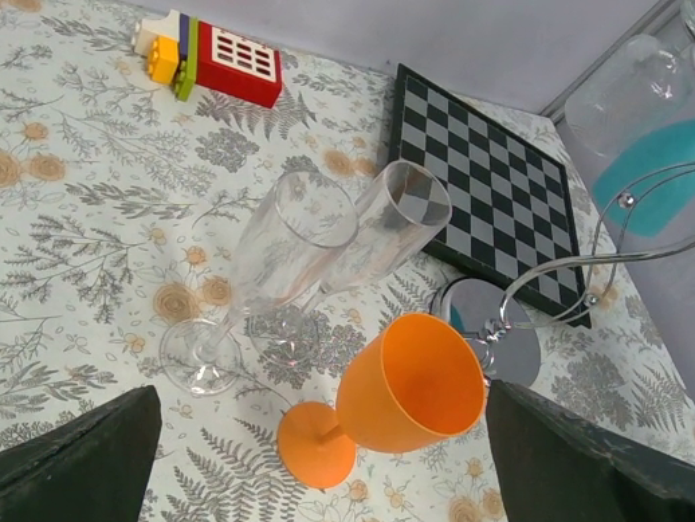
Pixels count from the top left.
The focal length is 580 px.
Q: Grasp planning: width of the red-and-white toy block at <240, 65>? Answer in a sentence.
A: The estimated width of the red-and-white toy block at <240, 65> is 9.3 centimetres.
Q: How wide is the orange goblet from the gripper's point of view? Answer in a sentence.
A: The orange goblet is approximately 6.8 centimetres in width.
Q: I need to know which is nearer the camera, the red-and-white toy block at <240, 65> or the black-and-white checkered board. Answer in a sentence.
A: Weighing the red-and-white toy block at <240, 65> against the black-and-white checkered board for camera distance, the nearer is the red-and-white toy block.
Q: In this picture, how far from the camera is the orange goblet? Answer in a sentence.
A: The orange goblet is at a depth of 40.3 centimetres.
